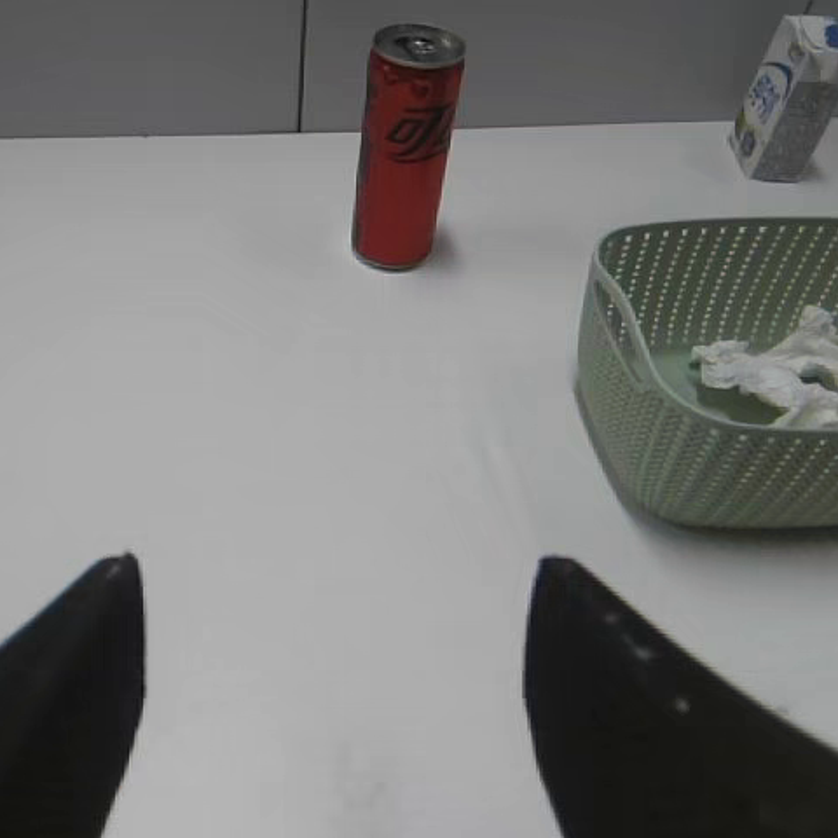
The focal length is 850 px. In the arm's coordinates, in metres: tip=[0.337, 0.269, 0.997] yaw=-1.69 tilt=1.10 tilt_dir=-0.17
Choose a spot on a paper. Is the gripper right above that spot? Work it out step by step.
Paper: pixel (788, 364)
Going straight down, the gripper lands: below the picture
Error right in the picture ≈ 0.272 m
Error up in the picture ≈ 0.274 m
Picture right, in the arm's axes = (cos(yaw), sin(yaw)) = (cos(-1.69), sin(-1.69)) = (-0.119, -0.993)
Picture up, in the arm's axes = (-sin(yaw), cos(yaw)) = (0.993, -0.119)
Move = error right · picture right + error up · picture up = 0.272 · (-0.119, -0.993) + 0.274 · (0.993, -0.119) = (0.240, -0.303) m
Goal = tip + move = (0.337, 0.269) + (0.240, -0.303) = (0.577, -0.034) m
Distance to move = √(0.240² + (-0.303)²) = 0.387 m
Lined up (within 0.02 m)? 0.387 ≥ 0.02, so no
